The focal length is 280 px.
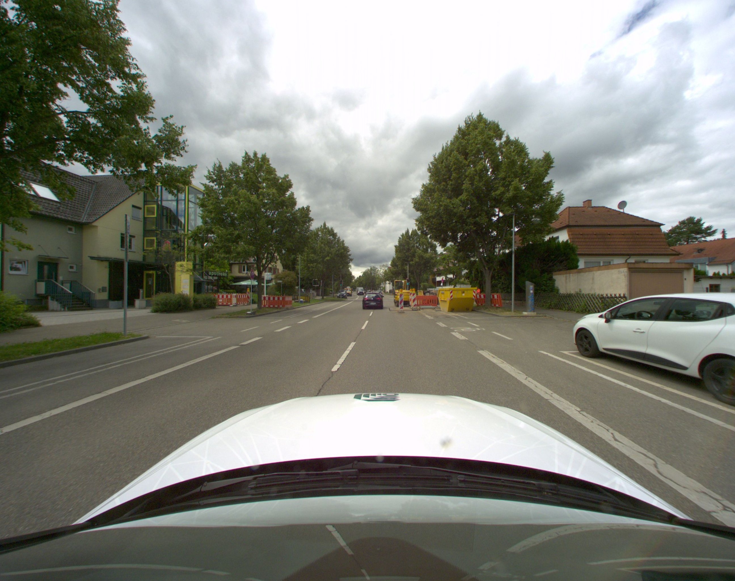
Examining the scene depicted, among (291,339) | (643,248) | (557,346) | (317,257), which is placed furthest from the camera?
(317,257)

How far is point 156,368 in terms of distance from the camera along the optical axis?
226 inches

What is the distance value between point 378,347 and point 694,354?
5.70 meters

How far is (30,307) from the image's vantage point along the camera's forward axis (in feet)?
34.9

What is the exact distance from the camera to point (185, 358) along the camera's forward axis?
6.63m

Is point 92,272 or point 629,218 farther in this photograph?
point 629,218

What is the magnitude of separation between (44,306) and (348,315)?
64.1 ft

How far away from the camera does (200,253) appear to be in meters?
18.5

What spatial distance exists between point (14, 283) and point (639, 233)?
151 ft

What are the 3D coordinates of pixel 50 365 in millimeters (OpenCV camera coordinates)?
(-7260, 1703, 6188)

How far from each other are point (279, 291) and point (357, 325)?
31.0 meters

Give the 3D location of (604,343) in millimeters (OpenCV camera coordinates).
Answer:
(4807, 1106, 5698)

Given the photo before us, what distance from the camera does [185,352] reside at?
732 centimetres

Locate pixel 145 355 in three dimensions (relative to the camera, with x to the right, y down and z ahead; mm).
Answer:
(-5841, 1679, 7069)

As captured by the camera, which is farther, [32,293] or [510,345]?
[32,293]

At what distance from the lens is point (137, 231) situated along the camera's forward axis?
76.7ft

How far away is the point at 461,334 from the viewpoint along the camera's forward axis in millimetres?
9345

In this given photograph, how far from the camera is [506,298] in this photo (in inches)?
956

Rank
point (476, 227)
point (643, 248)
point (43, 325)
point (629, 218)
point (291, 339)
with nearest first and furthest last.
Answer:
1. point (291, 339)
2. point (43, 325)
3. point (476, 227)
4. point (643, 248)
5. point (629, 218)

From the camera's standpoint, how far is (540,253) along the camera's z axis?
746 inches

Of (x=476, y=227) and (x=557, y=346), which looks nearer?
(x=557, y=346)

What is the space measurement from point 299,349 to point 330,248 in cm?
3545

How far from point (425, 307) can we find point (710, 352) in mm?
17400
